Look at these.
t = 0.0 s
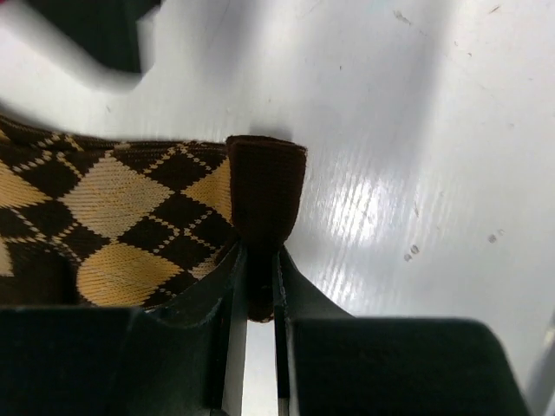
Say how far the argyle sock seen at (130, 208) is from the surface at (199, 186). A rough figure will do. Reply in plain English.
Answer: Roughly 3 centimeters in a straight line.
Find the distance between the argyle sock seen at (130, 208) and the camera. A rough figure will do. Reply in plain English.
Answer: Its depth is about 15 centimeters.
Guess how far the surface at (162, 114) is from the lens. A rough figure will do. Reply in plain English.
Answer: Looks like 16 centimeters.
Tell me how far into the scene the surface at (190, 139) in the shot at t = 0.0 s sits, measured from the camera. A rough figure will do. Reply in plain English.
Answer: Its depth is about 16 centimeters.
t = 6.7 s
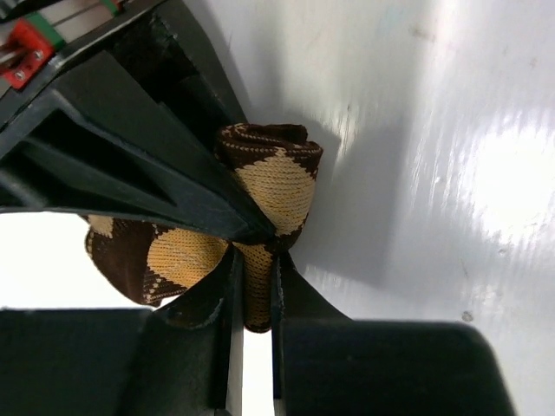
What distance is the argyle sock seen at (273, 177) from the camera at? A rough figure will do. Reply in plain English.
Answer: Its depth is about 11 centimeters.
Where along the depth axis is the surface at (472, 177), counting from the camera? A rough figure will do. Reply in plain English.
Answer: About 12 centimeters from the camera.
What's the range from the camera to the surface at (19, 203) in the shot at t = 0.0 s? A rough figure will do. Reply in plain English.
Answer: Around 15 centimeters.
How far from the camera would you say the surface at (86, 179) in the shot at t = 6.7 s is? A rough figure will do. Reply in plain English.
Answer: Roughly 11 centimeters.
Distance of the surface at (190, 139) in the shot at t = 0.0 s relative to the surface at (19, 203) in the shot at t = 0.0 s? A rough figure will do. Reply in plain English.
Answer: 8 centimeters
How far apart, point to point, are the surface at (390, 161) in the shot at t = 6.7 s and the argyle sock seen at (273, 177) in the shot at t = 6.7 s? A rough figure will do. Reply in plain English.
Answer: About 5 centimeters, straight-line.
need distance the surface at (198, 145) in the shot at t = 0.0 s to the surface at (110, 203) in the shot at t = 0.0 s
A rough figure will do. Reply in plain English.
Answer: It's about 5 centimeters.
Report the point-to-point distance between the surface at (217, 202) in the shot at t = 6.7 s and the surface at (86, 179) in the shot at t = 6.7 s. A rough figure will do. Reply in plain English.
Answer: About 4 centimeters, straight-line.
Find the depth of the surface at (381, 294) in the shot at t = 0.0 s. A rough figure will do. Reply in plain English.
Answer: It's about 17 centimeters away.
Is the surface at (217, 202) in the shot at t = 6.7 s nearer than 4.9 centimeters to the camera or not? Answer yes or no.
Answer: No.
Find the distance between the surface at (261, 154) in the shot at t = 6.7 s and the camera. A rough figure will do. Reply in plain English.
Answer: About 11 centimeters from the camera.
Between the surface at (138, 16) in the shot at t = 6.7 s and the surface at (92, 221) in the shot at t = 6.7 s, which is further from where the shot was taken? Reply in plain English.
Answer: The surface at (92, 221) in the shot at t = 6.7 s is more distant.
